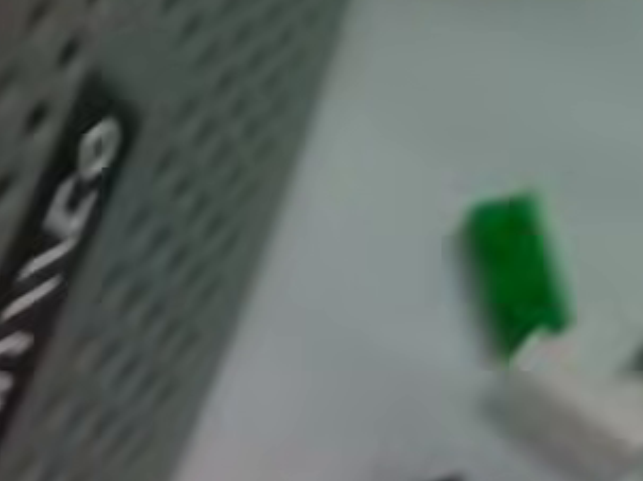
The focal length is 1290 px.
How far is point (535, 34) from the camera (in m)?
0.31
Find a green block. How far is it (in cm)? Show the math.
Position in the image: (506, 240)
Edge pixels: (494, 201), (534, 331)
Span in pixels = sqrt((534 - 494)**2 + (331 - 201)**2) = 136 px
Actual span ~ 3.1 cm
Depth = focal length * actual span / span in pixels = 1290 * 3.1 / 136 = 29.4 cm
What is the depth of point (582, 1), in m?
0.32
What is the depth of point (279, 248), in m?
0.29
